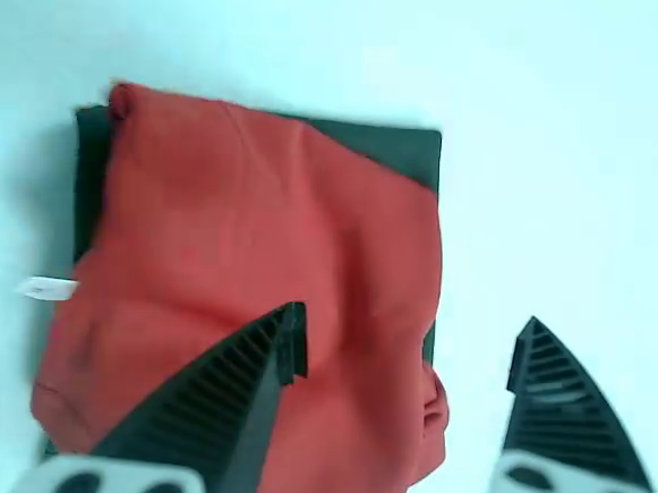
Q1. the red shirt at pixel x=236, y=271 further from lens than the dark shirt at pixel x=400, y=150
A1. no

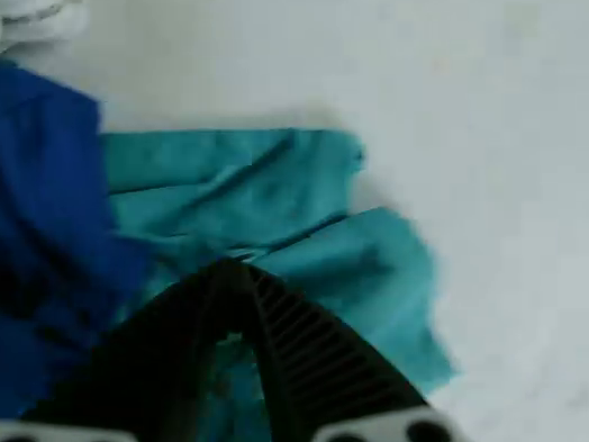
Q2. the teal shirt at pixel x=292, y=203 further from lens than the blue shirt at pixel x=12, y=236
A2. yes

